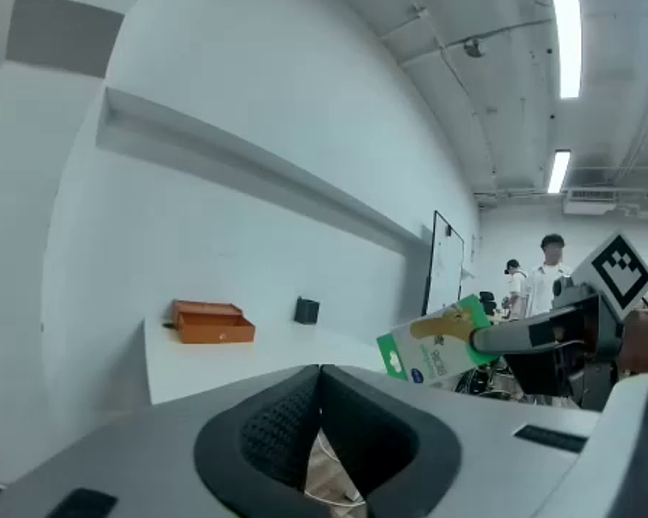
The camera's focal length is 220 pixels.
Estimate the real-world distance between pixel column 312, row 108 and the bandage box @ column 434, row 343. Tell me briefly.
Approximately 1.32 m.
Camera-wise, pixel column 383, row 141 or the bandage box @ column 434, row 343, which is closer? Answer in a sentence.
That would be the bandage box @ column 434, row 343.
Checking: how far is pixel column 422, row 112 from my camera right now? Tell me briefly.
Estimated at 2.24 m.
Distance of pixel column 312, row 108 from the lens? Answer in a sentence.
It's about 1.11 m away.
